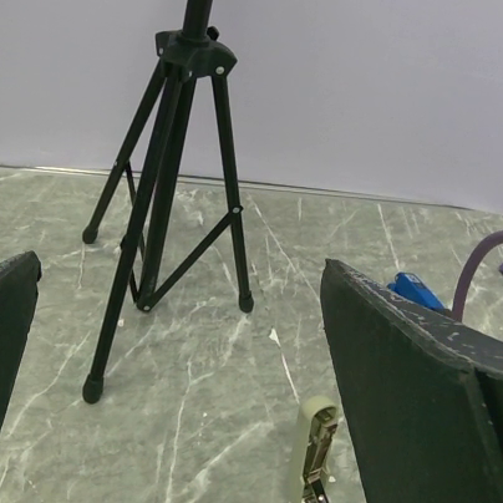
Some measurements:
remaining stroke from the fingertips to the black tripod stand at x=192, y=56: 23.9 centimetres.
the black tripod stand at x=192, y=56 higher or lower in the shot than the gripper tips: Higher.
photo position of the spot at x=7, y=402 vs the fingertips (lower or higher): Lower.
